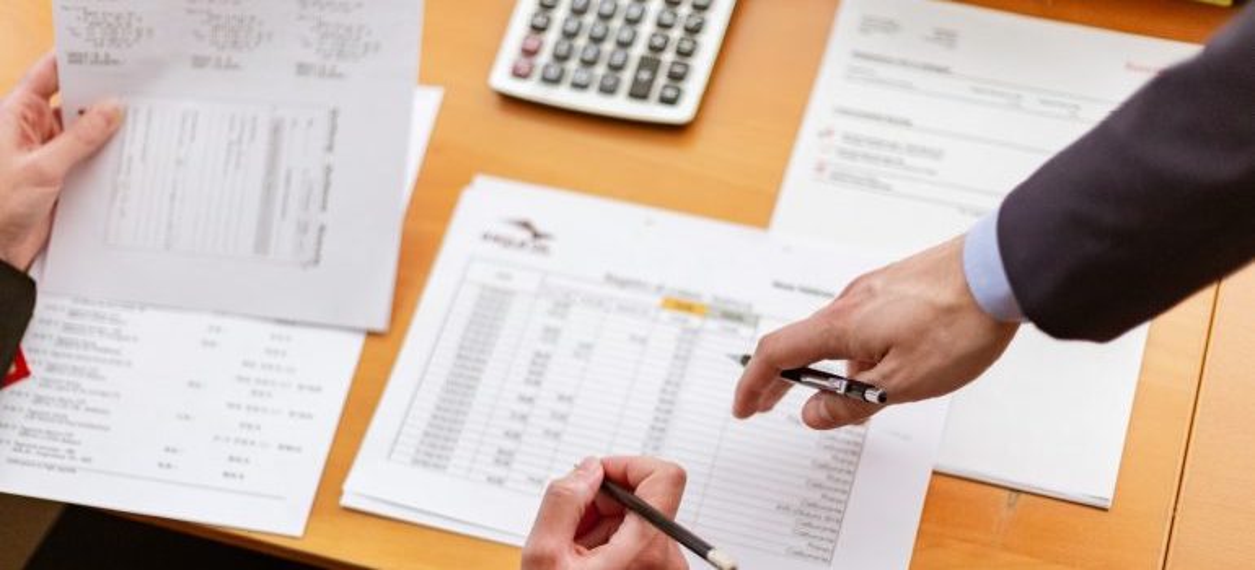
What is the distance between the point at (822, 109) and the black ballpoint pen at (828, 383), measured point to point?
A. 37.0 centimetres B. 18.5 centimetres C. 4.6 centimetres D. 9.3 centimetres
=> B
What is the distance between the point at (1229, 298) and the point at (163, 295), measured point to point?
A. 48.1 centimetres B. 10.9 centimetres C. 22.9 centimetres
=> A
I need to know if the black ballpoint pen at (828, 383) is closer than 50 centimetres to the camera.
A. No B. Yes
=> A
